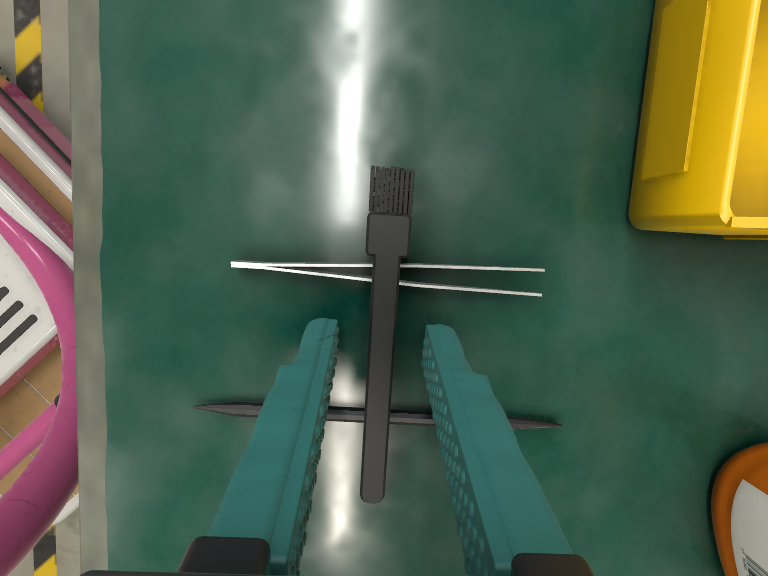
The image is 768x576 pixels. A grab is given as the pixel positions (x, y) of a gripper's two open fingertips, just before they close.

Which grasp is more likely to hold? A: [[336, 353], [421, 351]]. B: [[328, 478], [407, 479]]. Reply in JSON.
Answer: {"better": "A", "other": "off_balance"}

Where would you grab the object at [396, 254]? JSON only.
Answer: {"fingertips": [[339, 336], [421, 342]]}

